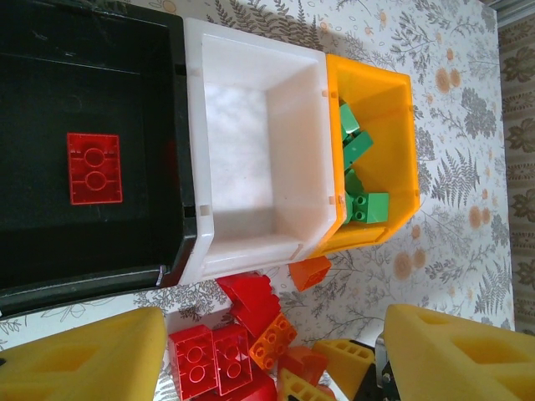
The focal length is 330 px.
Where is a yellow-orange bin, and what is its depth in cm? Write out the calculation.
Position in the image: (378, 95)
Opposite edges: (363, 245), (378, 68)
Size in the image = √((378 - 363)² + (245 - 68)²) = 178 px
True size ≈ 18.0 cm
Distance = focal length · true size / size in the image = 330 · 18.0 / 178 = 33.4 cm
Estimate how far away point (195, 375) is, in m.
0.26
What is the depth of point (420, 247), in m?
0.47
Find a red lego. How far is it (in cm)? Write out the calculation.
Position in the image: (94, 154)
Opposite edges: (92, 134), (96, 203)
Size in the image = √((96 - 92)² + (203 - 134)²) = 69 px
True size ≈ 4.8 cm
Distance = focal length · true size / size in the image = 330 · 4.8 / 69 = 23.0 cm
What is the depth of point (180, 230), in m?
0.20
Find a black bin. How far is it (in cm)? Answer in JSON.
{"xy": [89, 68], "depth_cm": 24.0}
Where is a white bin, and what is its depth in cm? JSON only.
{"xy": [259, 102], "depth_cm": 32.2}
